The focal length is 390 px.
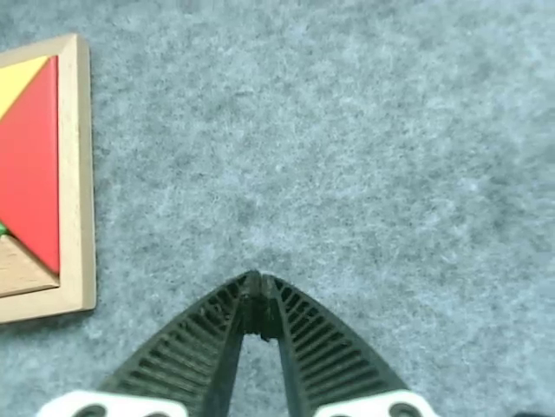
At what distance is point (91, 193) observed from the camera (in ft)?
0.527

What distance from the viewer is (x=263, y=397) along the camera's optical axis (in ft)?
0.442

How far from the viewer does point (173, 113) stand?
0.164m

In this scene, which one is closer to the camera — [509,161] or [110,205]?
[509,161]

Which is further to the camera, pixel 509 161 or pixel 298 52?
pixel 298 52

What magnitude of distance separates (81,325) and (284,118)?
0.368 ft

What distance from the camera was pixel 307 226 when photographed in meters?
0.142

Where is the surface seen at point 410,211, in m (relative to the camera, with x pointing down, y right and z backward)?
(0.001, 0.043, -0.136)

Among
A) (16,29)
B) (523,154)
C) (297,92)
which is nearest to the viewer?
(523,154)

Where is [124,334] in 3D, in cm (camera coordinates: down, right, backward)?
(4.7, -6.1, -14.8)

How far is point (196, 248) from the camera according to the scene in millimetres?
149

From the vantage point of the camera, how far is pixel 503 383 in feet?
0.406

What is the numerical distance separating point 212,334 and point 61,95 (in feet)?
0.421

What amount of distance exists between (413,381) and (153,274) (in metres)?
0.100

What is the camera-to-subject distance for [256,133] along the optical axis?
0.154m

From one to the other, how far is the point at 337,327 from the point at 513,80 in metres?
0.106

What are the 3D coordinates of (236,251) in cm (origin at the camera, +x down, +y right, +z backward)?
(1.6, -1.9, -14.6)

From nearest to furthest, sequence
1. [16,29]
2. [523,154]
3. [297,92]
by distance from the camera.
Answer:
[523,154] → [297,92] → [16,29]

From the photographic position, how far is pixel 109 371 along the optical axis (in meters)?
0.147

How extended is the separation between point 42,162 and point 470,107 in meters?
0.165

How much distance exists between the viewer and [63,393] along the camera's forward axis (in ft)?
0.484

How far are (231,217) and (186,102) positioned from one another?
0.054 metres
